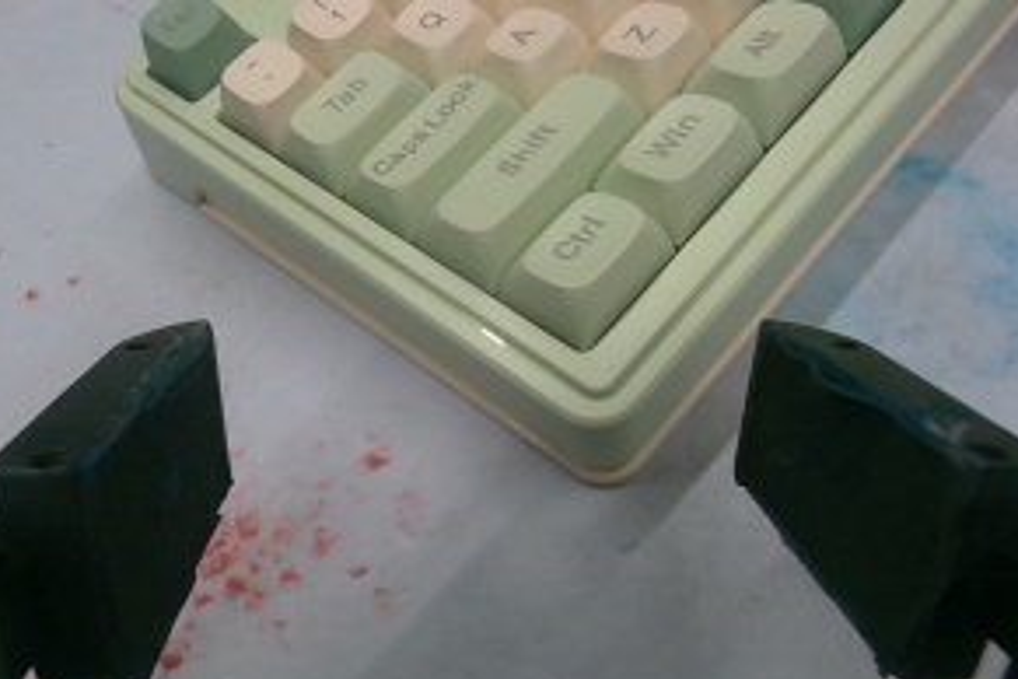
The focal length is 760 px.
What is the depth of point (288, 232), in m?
0.147
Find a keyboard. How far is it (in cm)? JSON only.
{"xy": [554, 183], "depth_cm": 12.1}
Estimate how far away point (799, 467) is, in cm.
9.2
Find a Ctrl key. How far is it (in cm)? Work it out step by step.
Position in the image: (589, 264)
Opposite edges: (535, 325), (638, 210)
Apparent size = √((638 - 535)² + (325 - 210)²) = 154 px
Physical size ≈ 2.3 cm
Depth = focal length × physical size / apparent size = 760 × 2.3 / 154 = 11.4 cm
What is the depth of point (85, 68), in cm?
23.1
